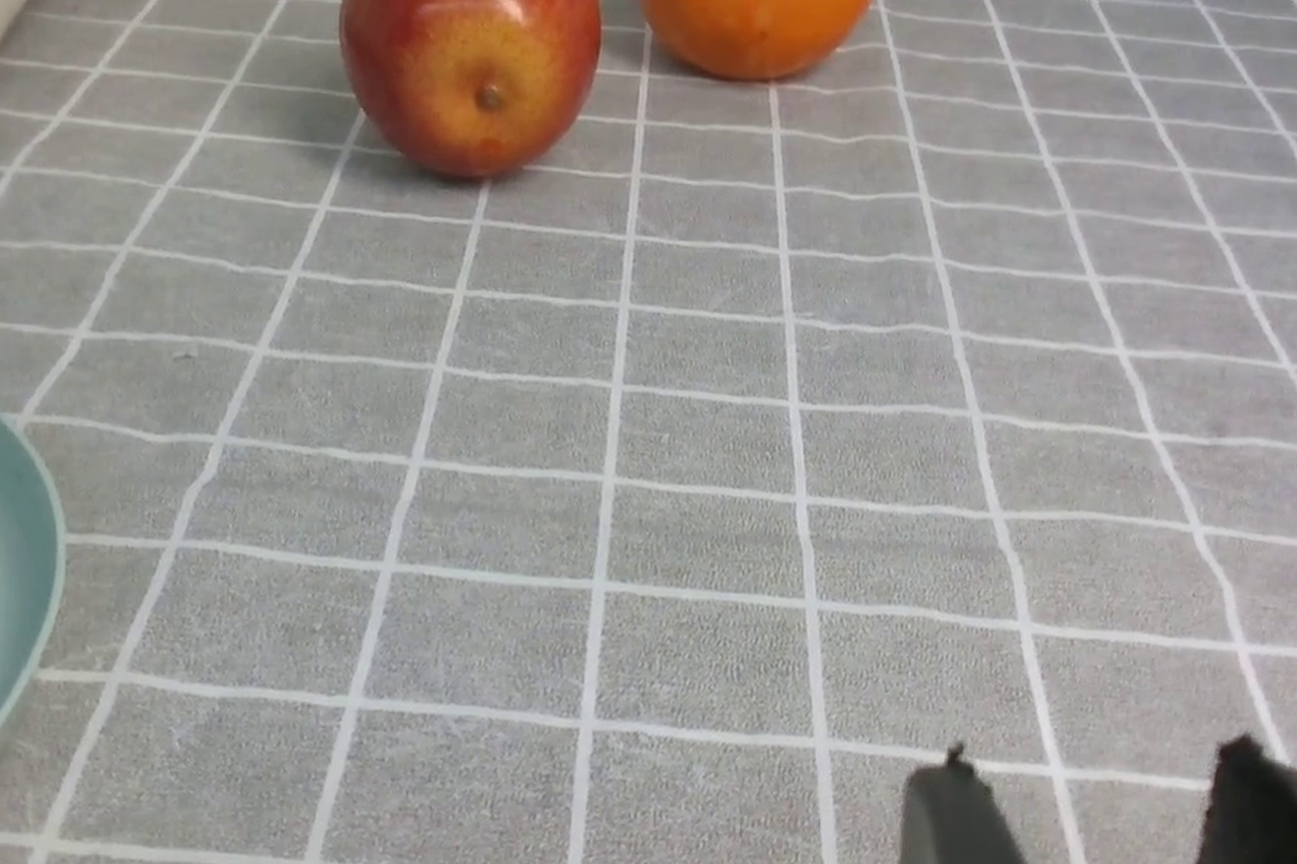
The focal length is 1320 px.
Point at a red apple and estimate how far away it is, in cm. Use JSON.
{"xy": [468, 62], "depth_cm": 39.0}
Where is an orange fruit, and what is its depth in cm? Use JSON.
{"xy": [755, 37], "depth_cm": 47.7}
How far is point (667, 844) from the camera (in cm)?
25.3
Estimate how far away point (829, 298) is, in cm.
39.7
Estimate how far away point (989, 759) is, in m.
0.273
